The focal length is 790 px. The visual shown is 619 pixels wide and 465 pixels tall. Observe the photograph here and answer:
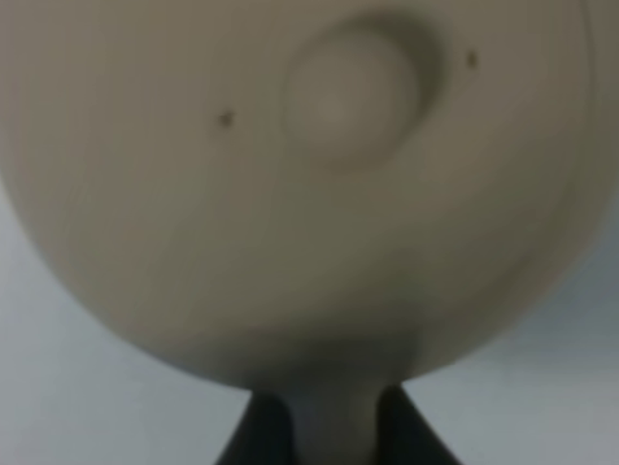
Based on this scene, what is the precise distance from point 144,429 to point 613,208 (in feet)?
0.35

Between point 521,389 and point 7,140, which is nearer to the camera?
point 7,140

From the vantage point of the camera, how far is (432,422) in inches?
6.75

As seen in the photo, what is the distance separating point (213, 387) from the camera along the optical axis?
0.544ft

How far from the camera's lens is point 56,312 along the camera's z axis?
0.520ft

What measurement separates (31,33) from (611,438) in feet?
0.47

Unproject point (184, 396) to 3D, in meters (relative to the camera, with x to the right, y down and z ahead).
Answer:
(-0.026, 0.034, 0.166)

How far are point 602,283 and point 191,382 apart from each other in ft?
0.28

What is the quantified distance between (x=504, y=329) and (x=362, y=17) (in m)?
0.07

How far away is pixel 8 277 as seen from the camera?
0.16 m

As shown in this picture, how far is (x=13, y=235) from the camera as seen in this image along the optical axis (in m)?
0.15

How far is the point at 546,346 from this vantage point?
6.59 inches

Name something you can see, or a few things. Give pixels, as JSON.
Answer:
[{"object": "loop handle", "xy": [335, 452]}]

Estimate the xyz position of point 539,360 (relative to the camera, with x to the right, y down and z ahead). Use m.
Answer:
(0.048, 0.027, 0.168)

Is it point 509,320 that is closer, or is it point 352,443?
point 352,443

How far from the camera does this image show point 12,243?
154mm

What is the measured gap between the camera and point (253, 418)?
10.4 centimetres

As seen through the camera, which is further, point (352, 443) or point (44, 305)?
point (44, 305)
